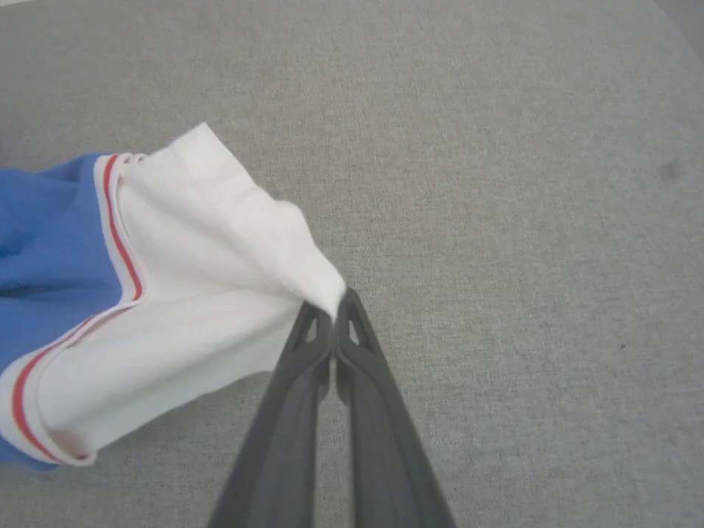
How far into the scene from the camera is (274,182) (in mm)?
201

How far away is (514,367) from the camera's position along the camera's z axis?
176mm

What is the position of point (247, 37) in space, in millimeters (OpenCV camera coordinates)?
(-73, -160, 246)

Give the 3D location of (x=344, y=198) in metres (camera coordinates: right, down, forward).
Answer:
(-0.004, -0.036, 0.200)

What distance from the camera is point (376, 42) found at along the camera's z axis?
0.814 feet

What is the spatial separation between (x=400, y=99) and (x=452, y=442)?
0.19 meters

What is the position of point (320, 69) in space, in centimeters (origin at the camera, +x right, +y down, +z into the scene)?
(-2.1, -12.9, 23.6)

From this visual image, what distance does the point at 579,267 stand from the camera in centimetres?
19.4

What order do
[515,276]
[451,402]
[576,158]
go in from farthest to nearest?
[576,158]
[515,276]
[451,402]

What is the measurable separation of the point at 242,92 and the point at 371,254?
0.14 m

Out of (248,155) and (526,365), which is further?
(248,155)

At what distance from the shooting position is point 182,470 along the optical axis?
6.08 inches

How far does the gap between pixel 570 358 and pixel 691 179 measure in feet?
0.45

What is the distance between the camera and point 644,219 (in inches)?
8.12

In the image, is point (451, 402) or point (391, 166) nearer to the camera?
point (451, 402)

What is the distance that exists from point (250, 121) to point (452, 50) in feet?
0.47

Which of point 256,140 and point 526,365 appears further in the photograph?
point 256,140

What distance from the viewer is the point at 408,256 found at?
190mm

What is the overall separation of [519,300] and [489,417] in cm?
5.8

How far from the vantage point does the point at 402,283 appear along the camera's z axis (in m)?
0.18

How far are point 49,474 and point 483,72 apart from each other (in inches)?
12.92

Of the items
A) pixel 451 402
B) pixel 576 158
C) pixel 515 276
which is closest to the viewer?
pixel 451 402

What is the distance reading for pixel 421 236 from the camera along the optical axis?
0.638ft
